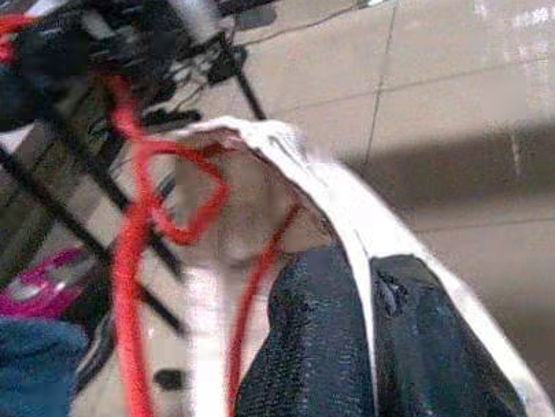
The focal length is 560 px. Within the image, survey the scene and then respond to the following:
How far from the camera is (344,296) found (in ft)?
0.242

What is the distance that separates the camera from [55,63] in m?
0.241

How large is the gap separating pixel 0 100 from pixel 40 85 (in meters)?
0.018

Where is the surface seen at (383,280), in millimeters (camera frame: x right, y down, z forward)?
(15, 10, 79)

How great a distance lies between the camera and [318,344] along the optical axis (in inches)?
2.56

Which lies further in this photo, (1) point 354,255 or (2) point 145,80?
(2) point 145,80

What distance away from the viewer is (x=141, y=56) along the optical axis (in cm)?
24.5

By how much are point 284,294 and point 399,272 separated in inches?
0.74

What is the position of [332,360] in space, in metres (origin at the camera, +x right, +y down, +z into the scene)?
(0.006, 0.017, 0.063)

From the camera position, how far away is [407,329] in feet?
0.223

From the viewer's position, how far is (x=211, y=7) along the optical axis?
9.55 inches

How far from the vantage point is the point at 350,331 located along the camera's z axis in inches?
2.69

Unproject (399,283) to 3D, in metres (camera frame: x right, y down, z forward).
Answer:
(0.017, 0.010, 0.077)

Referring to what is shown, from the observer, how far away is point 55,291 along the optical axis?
3.962 feet

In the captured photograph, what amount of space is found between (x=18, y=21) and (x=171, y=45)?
0.205 ft

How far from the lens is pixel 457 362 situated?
0.063 meters
